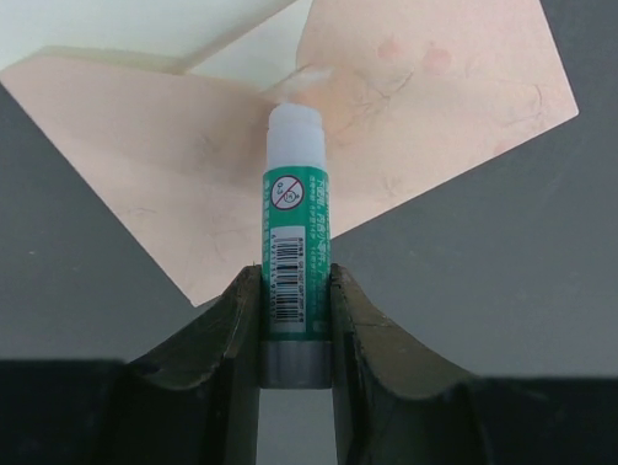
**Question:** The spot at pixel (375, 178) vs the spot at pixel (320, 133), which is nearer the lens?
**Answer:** the spot at pixel (320, 133)

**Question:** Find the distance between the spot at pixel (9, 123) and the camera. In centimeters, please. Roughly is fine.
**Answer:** 17 cm

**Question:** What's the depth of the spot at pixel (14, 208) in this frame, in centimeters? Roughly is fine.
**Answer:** 18 cm

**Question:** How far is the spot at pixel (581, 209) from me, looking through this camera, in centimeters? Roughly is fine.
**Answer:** 18 cm

